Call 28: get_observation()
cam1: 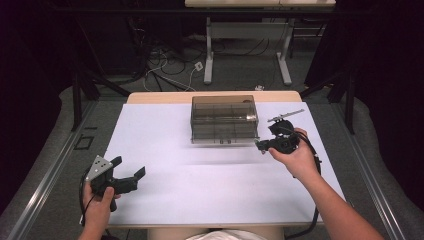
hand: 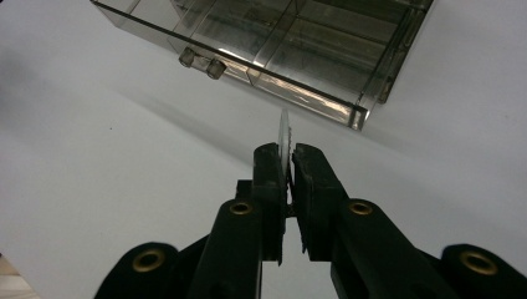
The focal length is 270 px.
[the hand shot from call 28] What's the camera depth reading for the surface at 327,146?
235 millimeters.

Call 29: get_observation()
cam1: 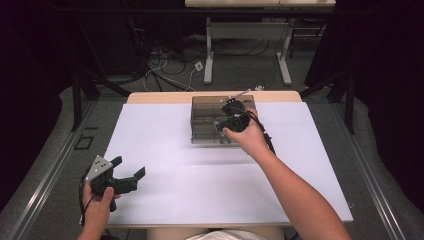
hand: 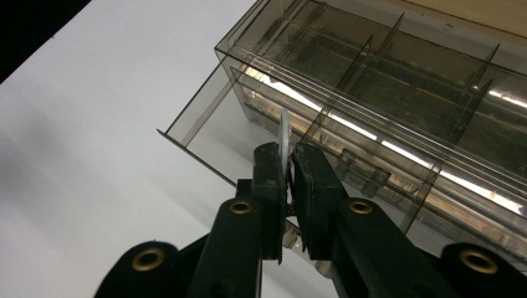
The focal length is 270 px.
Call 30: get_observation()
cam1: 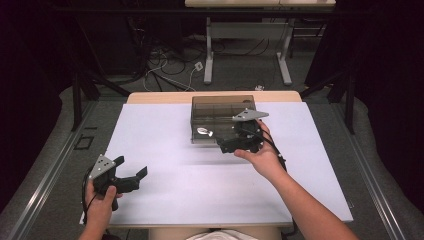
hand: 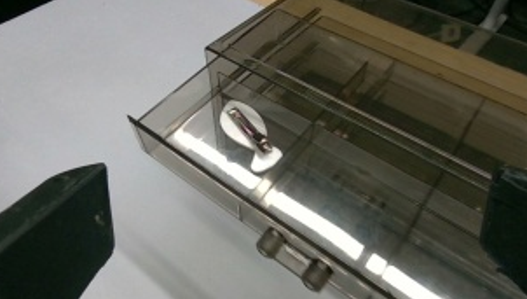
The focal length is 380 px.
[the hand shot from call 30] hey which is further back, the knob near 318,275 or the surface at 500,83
The surface at 500,83.

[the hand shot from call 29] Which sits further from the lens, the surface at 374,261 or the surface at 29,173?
The surface at 29,173.

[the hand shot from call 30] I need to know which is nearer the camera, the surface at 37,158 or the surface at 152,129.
The surface at 152,129.

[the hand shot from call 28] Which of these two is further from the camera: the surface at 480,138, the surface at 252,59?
The surface at 252,59.

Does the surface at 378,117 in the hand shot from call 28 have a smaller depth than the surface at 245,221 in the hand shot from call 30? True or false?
False.

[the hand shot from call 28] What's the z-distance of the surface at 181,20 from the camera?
317 millimeters.

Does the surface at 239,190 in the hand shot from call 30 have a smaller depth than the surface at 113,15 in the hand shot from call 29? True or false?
True.

